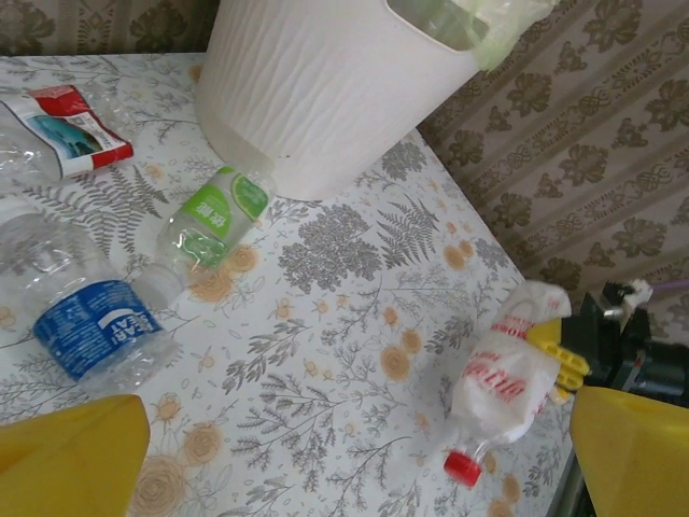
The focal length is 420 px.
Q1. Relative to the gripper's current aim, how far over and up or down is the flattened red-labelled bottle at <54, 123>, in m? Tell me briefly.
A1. Slide 0.242 m to the left and 0.024 m up.

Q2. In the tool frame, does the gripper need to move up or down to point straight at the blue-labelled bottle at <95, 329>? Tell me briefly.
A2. Move the gripper down.

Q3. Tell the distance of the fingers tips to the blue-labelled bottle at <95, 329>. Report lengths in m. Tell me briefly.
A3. 0.242 m in a straight line.

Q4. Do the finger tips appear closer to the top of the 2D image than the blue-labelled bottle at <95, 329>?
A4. No.

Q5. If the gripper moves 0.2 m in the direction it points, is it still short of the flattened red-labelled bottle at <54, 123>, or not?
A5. yes

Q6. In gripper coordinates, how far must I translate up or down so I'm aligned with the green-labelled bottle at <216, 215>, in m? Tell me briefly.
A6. The gripper should go 0.052 m down.

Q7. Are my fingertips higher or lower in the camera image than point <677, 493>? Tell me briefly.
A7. In the camera image, the fingertips appear higher than point <677, 493>.

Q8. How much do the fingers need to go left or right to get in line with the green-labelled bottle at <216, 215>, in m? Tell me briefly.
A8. Should be 0.116 m to the left.

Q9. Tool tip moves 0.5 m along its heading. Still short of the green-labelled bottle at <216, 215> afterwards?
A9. no

